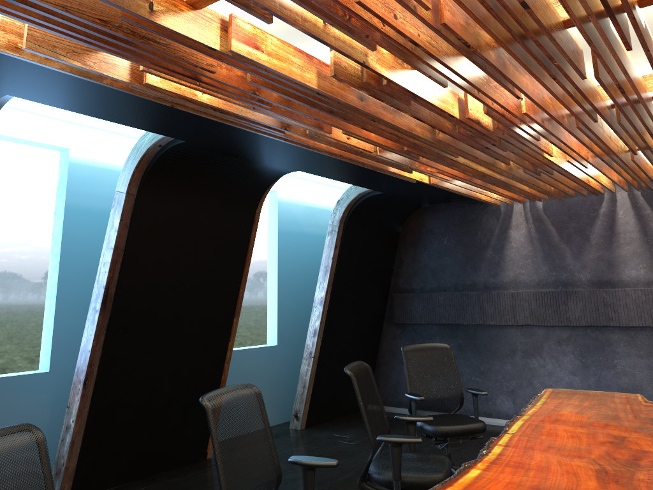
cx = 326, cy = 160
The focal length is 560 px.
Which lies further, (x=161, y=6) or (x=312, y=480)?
(x=312, y=480)

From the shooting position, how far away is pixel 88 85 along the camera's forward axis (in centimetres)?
354

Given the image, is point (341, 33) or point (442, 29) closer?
point (442, 29)

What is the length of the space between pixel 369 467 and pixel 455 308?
15.3ft

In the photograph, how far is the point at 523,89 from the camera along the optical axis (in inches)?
134

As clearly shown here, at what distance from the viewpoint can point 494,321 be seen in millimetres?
7748

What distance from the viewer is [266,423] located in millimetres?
3245

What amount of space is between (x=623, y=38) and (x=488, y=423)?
6.39m

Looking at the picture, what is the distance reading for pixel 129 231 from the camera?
5.09 m

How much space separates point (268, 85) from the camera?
3.32 m

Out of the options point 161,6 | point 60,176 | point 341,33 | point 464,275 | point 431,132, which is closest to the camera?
point 161,6

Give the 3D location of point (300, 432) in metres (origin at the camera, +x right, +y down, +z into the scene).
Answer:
(-0.33, 3.52, 7.24)

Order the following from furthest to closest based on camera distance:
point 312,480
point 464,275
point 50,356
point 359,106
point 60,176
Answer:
point 464,275 → point 60,176 → point 50,356 → point 359,106 → point 312,480

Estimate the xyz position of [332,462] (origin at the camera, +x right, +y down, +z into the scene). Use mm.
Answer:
(34, 1673, 3102)

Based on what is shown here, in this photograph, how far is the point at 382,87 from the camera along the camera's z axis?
341 centimetres

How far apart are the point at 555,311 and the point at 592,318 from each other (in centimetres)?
45

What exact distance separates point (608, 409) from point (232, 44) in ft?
12.9

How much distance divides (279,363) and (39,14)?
21.6ft

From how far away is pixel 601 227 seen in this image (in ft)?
23.5

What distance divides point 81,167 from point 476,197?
4.72 meters

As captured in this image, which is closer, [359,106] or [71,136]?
[359,106]

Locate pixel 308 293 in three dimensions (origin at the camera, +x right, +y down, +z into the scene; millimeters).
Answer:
(-284, 2062, 8732)

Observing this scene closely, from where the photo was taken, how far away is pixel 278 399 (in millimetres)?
7852
